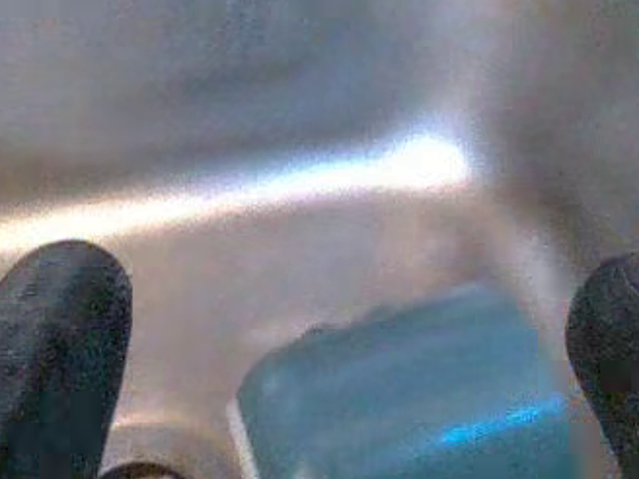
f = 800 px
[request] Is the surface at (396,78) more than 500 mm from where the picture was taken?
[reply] No
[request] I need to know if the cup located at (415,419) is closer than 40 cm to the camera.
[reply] Yes
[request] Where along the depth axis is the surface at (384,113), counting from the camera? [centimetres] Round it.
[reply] Approx. 33 cm
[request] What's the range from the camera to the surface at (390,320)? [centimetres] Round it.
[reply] Approx. 25 cm
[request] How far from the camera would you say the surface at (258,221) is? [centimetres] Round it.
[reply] Approx. 35 cm
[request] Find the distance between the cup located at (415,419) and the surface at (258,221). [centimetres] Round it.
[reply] Approx. 15 cm
